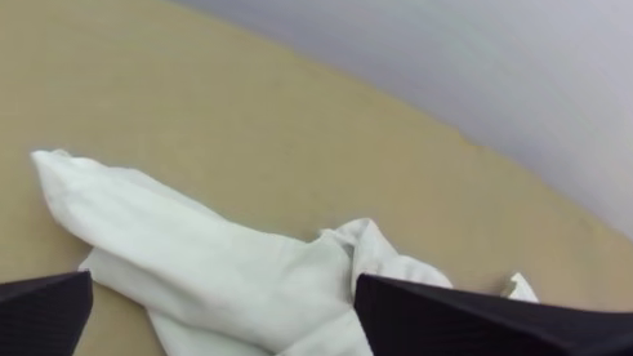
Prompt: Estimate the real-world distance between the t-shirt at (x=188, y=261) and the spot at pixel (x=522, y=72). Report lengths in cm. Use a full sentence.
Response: A straight line from the t-shirt at (x=188, y=261) to the spot at pixel (x=522, y=72) would be 56.1 centimetres long.

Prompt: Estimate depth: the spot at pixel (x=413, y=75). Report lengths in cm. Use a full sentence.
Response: The spot at pixel (x=413, y=75) has a depth from the camera of 61.6 centimetres.

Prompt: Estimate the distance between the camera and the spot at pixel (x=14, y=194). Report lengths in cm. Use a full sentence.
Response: The camera depth at the spot at pixel (x=14, y=194) is 25.8 centimetres.

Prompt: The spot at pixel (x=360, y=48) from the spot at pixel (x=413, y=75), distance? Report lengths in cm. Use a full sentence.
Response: The spot at pixel (x=360, y=48) and the spot at pixel (x=413, y=75) are 9.0 centimetres apart.

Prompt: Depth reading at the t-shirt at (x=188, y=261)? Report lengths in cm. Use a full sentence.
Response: The camera sees the t-shirt at (x=188, y=261) at a depth of 25.1 centimetres.

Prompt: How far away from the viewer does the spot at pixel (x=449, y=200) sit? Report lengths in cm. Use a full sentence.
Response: The spot at pixel (x=449, y=200) lies at roughly 49.6 centimetres from the camera.

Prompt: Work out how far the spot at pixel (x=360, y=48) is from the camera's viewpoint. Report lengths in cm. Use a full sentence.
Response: The camera is separated from the spot at pixel (x=360, y=48) by 58.2 centimetres.

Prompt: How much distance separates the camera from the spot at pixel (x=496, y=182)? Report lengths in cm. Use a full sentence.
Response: In this image, the depth of the spot at pixel (x=496, y=182) is roughly 57.7 centimetres.

